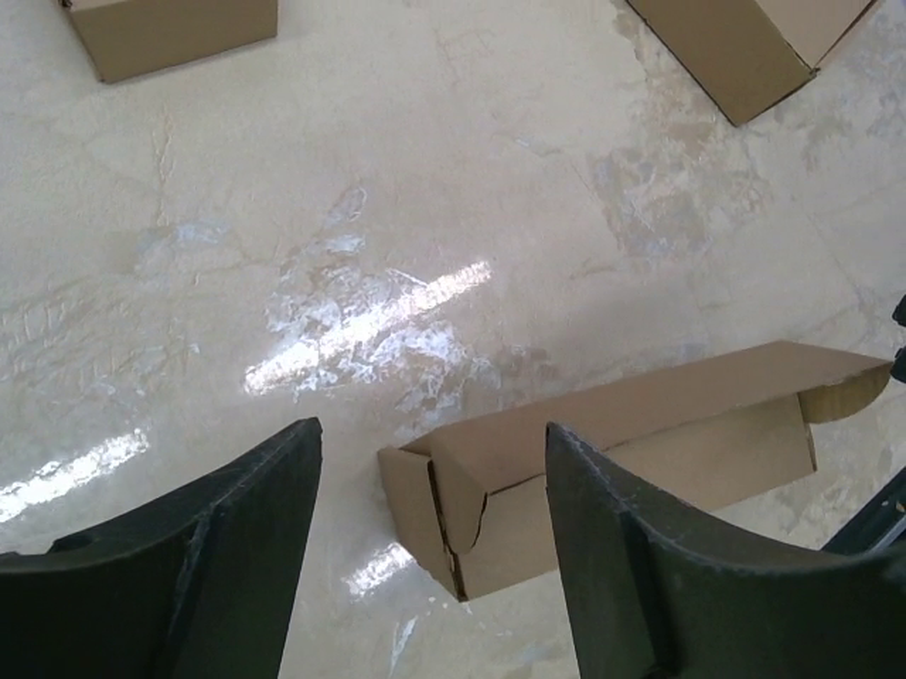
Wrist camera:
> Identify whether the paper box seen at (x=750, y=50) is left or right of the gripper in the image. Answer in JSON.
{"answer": "right"}
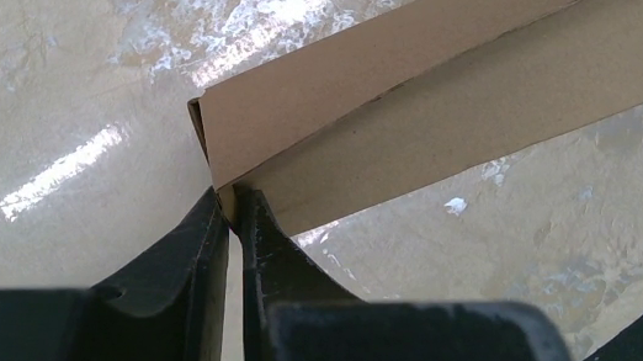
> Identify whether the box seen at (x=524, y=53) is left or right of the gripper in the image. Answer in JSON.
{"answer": "right"}
